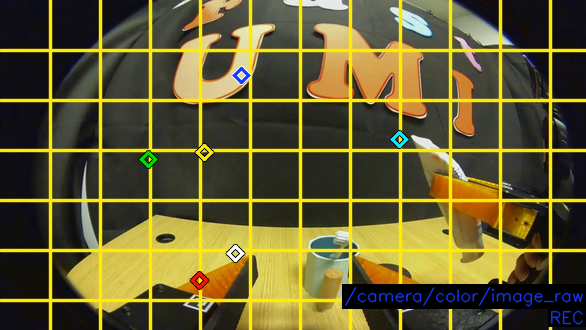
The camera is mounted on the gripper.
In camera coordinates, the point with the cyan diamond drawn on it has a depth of 18.3 in.
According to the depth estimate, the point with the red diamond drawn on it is 3.3 in from the camera.
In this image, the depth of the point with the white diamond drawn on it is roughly 13.7 in.
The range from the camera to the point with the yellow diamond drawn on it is 18.1 in.
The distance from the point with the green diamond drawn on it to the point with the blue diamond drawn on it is 16.4 in.
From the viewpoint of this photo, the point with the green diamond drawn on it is 17.8 in away.
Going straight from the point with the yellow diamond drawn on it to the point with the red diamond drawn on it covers 17.2 in.
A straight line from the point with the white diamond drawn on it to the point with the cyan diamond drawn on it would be 22.0 in long.
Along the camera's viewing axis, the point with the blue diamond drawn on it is 16.5 in out.
